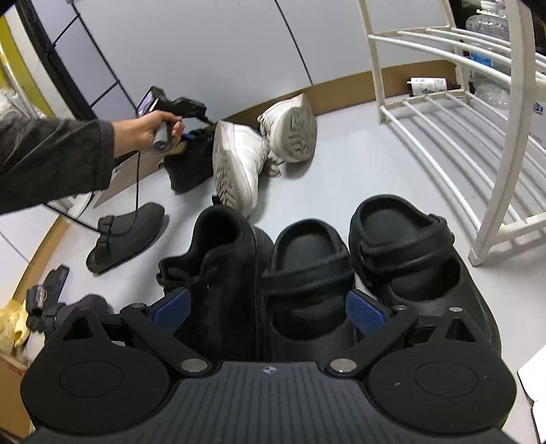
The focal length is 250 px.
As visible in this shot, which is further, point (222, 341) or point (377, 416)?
point (222, 341)

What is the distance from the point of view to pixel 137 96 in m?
0.60

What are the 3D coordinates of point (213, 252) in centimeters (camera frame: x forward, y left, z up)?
(25.0, 5.8, -2.1)

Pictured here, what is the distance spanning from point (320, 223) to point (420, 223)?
0.12 meters

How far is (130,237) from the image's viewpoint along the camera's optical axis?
52.1cm

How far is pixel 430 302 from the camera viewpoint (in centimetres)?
16.1

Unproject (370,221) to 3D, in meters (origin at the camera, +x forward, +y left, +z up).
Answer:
(0.282, -0.116, 0.012)

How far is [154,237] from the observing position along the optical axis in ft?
1.80

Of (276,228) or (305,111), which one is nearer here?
(276,228)

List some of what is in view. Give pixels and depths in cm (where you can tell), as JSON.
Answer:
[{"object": "black high-collared lace-up sneaker", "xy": [218, 273]}, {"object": "white slatted plastic shoe rack", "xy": [444, 136], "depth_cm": 34.2}, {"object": "black flat sandal", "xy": [126, 235], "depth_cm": 52.1}]

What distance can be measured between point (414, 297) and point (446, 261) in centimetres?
4.4

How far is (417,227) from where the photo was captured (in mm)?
252

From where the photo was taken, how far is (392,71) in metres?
0.53

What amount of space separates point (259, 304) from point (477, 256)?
265mm

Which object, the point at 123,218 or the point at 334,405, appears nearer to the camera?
the point at 334,405

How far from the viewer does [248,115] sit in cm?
66.3

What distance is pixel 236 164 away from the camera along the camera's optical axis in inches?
16.87

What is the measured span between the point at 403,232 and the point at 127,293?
51.2cm
